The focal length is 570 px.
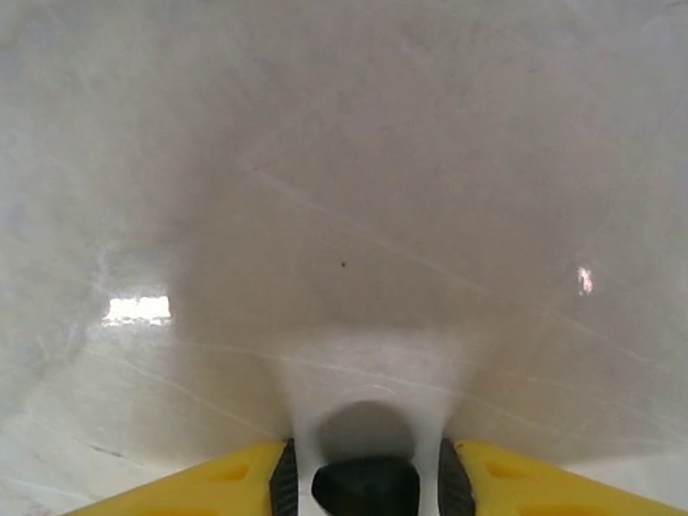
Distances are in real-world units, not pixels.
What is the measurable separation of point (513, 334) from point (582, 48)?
3.8cm

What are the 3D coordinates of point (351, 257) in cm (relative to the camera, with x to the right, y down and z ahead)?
(0.1, 0.0, 7.4)

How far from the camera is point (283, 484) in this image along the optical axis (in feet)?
0.272

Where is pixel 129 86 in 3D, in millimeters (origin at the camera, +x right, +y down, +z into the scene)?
(-24, -19, 64)

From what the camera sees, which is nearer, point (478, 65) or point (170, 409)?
point (478, 65)

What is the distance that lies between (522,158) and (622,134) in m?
0.012

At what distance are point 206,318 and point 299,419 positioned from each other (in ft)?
0.075

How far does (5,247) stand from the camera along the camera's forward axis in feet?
0.247

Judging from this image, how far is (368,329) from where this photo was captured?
0.080 m

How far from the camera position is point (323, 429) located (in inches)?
3.54

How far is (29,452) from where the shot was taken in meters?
0.095

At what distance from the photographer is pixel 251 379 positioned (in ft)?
0.280

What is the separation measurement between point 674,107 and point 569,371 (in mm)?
39

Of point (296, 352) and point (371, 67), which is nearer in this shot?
point (371, 67)

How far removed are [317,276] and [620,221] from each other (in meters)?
0.039

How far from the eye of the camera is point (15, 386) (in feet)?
0.288

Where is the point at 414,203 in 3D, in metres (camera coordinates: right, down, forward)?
(0.009, -0.007, 0.070)

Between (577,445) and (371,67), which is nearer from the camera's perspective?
(371,67)

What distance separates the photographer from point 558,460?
0.301 feet

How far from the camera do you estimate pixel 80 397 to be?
0.089 meters
